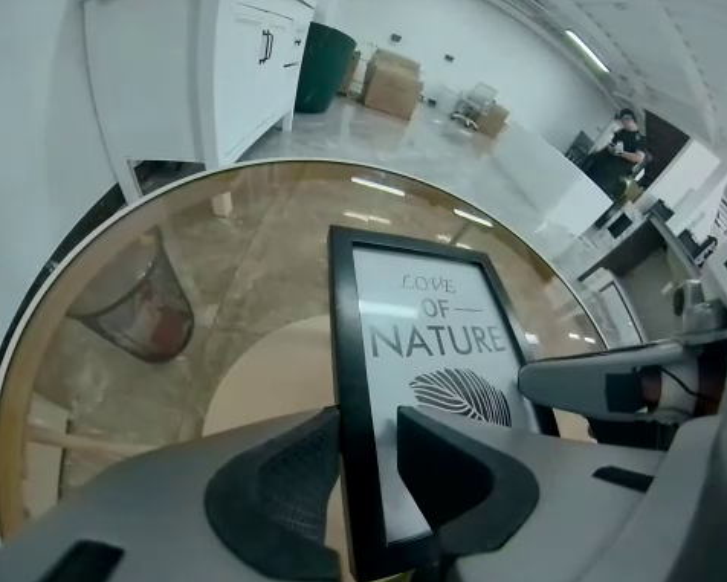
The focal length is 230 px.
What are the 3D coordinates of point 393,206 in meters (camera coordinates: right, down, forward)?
(0.038, -0.108, 0.282)

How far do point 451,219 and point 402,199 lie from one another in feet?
0.243

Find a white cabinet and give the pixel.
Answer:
(199, 52)

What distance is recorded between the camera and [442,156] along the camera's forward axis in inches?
71.88

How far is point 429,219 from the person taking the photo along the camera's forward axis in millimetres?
293

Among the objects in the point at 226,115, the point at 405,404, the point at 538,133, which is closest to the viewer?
the point at 405,404

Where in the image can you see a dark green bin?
(323,67)

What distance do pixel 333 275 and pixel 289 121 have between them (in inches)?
63.36

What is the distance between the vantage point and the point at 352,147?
4.506 feet

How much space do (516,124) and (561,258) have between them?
6.964 ft

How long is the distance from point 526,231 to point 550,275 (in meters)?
1.611

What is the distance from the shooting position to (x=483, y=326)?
0.137 m

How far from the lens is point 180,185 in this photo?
16.2 centimetres

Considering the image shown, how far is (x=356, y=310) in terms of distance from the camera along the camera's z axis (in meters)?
0.119

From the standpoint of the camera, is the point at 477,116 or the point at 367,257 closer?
the point at 367,257

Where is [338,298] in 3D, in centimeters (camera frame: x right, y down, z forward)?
(-1.3, 0.4, 12.0)

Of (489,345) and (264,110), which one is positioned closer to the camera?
(489,345)

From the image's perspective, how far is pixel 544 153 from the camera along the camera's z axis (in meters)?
1.864

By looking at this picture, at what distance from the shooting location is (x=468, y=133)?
313.8cm
